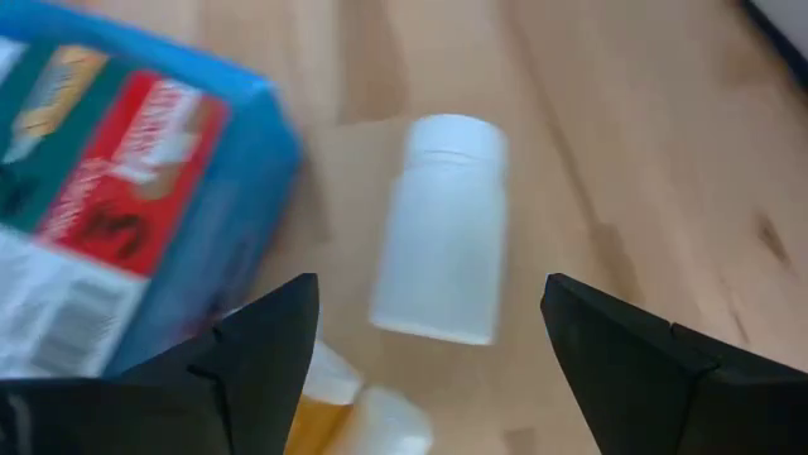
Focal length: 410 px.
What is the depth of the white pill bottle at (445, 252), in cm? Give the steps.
Real size ≈ 7.1 cm
Endpoints: (430, 337), (470, 118)
Apparent size = √((470 - 430)² + (337 - 118)²) = 223 px
Depth = focal length × real size / apparent size = 410 × 7.1 / 223 = 13.1 cm
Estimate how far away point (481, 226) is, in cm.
12.7
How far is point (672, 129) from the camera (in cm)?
17.8
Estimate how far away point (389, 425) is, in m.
0.14
